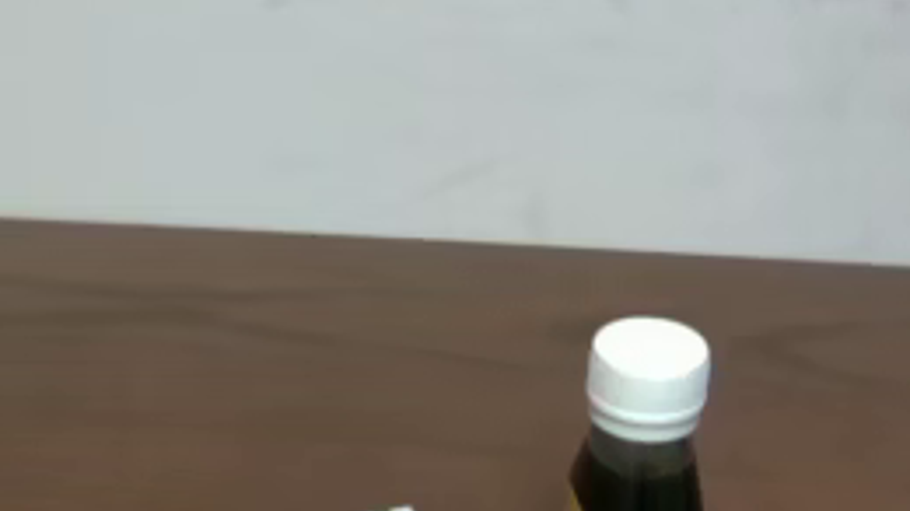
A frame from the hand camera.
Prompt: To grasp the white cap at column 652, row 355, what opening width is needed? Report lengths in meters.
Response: I'd estimate 0.028 m.

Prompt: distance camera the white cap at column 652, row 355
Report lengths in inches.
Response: Roughly 10.9 in from the viewpoint.

